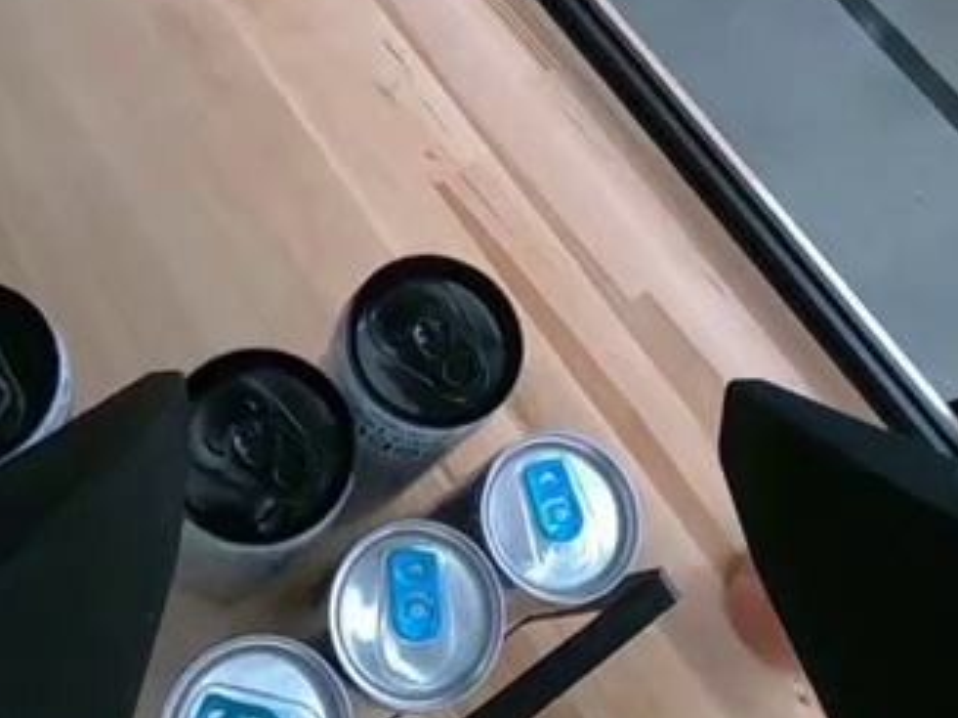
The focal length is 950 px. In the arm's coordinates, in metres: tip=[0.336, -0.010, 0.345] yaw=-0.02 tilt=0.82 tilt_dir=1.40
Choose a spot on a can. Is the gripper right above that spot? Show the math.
Can: at (259, 707)
Going straight down, the gripper lands at: (330, 583)
Gap right in the picture ≈ -0.017 m
Gap up in the picture ≈ -0.031 m
Picture right, in the arm's axes = (cos(yaw), sin(yaw)) = (cos(-0.02), sin(-0.02)) = (1.000, -0.020)
Picture up, in the arm's axes = (-sin(yaw), cos(yaw)) = (0.020, 1.000)
Move = gap right × picture right + gap up × picture up = -0.017 × (1.000, -0.020) + (-0.031) × (0.020, 1.000) = (-0.018, -0.031) m
New position = tip + move = (0.336, -0.010) + (-0.018, -0.031) = (0.318, -0.041) m
Length of the move = √((-0.018)² + (-0.031)²) = 0.036 m
Lined up (within 0.02 m)? 0.036 ≥ 0.02, so no
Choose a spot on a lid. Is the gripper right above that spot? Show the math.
Lid: at (414, 605)
Going straight down, the gripper lands at: (330, 583)
Gap right in the picture ≈ 0.024 m
Gap up in the picture ≈ -0.005 m
Picture right, in the arm's axes = (cos(yaw), sin(yaw)) = (cos(-0.02), sin(-0.02)) = (1.000, -0.020)
Picture up, in the arm's axes = (-sin(yaw), cos(yaw)) = (0.020, 1.000)
Move = gap right × picture right + gap up × picture up = 0.024 × (1.000, -0.020) + (-0.005) × (0.020, 1.000) = (0.024, -0.005) m
New position = tip + move = (0.336, -0.010) + (0.024, -0.005) = (0.360, -0.015) m
Length of the move = √(0.024² + (-0.005)²) = 0.025 m
Lined up (within 0.02 m)? 0.025 ≥ 0.02, so no
